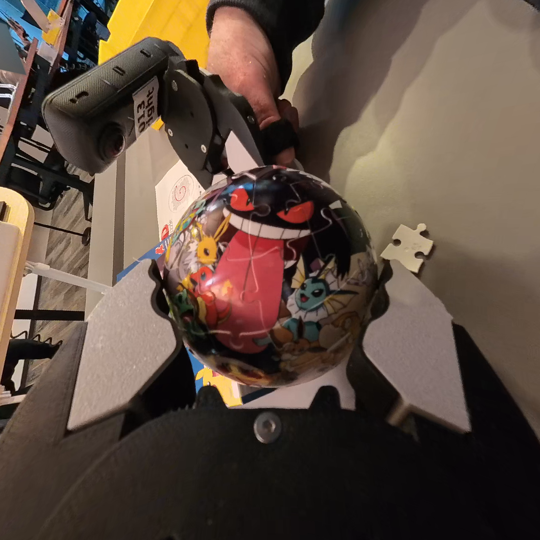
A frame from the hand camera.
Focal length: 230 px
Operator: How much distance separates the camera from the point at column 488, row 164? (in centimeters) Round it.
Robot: Relative to the camera, the point at column 488, row 164 sits at a depth of 15 cm.
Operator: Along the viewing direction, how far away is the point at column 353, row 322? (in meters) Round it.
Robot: Seen from the camera, the point at column 353, row 322 lies at a depth of 0.10 m.
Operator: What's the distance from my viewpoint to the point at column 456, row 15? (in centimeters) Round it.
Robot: From the viewpoint of this photo, the point at column 456, row 15 is 18 cm away.
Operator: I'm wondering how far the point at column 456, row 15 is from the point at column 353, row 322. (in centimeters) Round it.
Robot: Straight-line distance, the point at column 353, row 322 to the point at column 456, row 15: 26 cm.
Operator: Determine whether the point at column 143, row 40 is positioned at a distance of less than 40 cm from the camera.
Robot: Yes.
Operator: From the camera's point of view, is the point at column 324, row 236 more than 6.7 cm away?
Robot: Yes.
